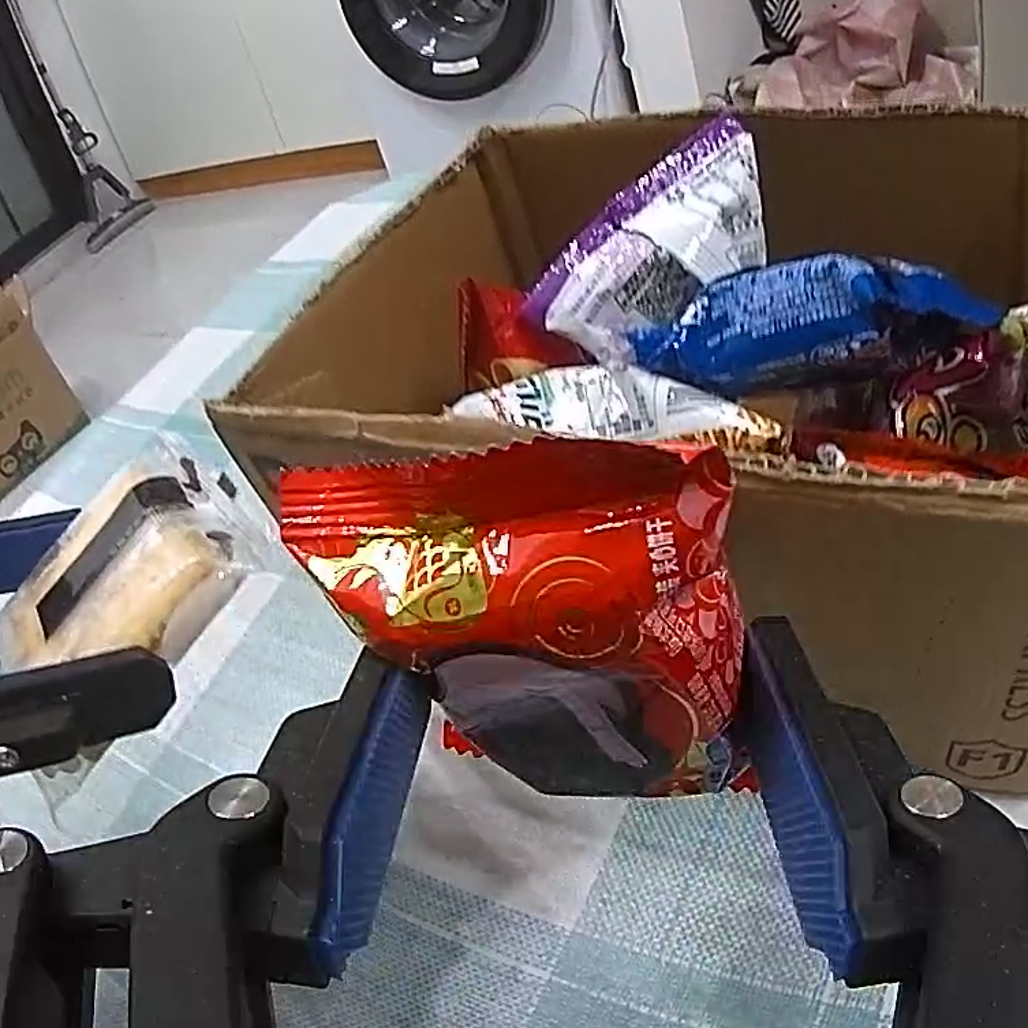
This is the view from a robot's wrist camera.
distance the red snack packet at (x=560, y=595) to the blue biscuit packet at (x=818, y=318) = 0.104 m
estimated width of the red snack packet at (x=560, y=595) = 0.051 m
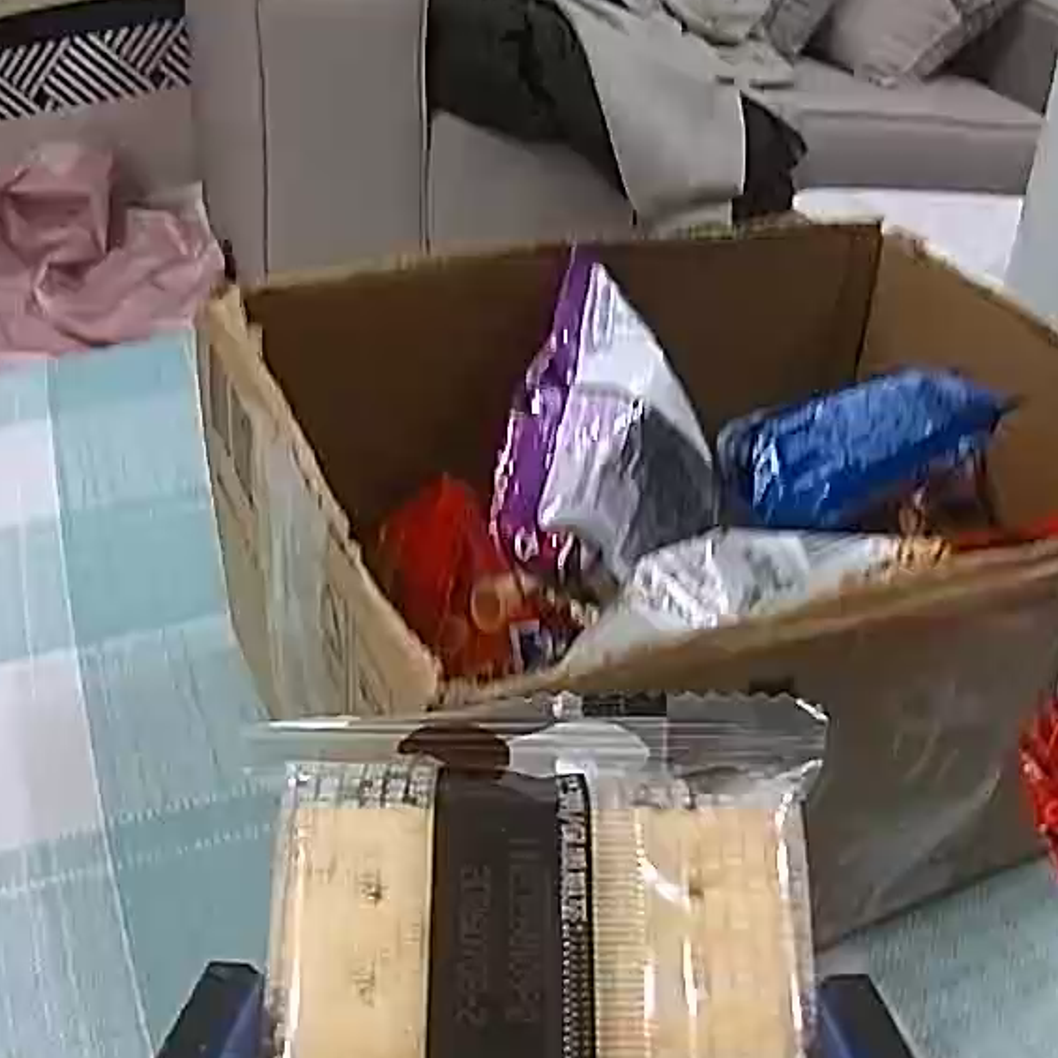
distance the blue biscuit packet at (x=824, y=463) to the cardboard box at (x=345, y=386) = 0.121 m
